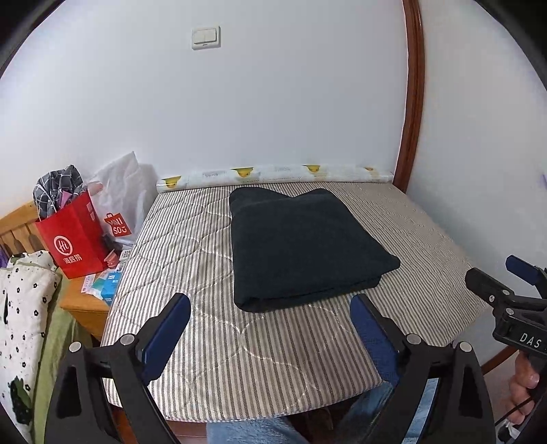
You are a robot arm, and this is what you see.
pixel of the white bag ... x=120, y=198
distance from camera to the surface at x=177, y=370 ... 244 mm
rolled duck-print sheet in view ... Yes
